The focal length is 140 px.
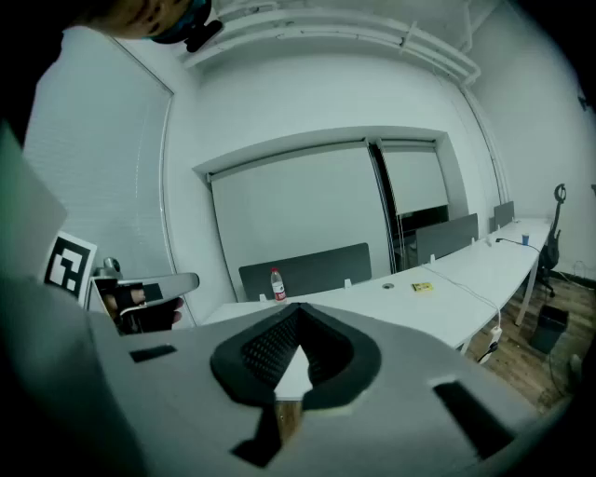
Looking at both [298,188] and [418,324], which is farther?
[298,188]

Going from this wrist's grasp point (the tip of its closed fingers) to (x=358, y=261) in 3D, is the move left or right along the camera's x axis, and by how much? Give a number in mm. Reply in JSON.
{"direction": "right", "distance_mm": 351}

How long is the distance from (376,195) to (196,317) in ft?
4.676

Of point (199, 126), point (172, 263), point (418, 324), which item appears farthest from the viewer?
point (199, 126)

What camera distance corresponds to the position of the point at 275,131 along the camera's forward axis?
789mm

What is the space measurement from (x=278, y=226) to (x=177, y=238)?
646 mm

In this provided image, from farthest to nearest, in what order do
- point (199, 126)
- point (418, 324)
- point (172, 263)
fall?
1. point (199, 126)
2. point (172, 263)
3. point (418, 324)

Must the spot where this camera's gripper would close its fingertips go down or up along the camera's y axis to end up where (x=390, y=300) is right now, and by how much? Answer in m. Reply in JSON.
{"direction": "down", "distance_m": 0.250}

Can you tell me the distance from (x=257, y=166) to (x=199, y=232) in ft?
2.063

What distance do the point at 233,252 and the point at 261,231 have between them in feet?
0.904

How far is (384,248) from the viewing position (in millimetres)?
944

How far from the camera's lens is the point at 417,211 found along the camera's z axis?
0.995m

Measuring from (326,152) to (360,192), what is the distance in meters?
0.385

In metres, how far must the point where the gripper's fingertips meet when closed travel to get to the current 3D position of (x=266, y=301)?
0.820

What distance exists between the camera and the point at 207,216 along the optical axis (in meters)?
0.940

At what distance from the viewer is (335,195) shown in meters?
0.943

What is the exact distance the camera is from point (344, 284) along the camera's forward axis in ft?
2.571

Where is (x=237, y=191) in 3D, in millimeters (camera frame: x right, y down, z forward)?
(-466, -327, 976)

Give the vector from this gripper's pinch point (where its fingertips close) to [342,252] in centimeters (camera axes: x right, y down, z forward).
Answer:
(24.9, 4.8, 66.1)

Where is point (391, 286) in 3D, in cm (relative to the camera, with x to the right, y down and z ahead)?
(50.1, 27.9, 65.7)

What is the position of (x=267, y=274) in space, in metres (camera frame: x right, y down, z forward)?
(-0.188, 0.235, 0.810)

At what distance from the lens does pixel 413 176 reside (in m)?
0.947

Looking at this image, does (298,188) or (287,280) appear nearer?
(287,280)

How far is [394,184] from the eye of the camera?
0.963m

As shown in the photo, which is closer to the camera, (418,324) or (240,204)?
(418,324)

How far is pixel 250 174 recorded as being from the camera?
3.164ft

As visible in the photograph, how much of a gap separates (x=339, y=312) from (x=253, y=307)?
833 mm
